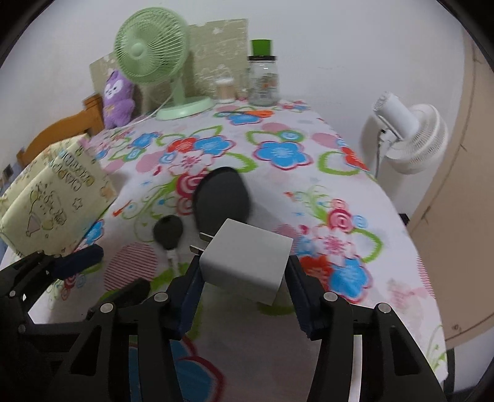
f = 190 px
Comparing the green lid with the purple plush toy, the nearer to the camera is the green lid.
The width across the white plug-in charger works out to 0.045 metres.
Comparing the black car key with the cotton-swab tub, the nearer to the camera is the black car key.
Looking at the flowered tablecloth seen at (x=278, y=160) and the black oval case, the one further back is the flowered tablecloth.
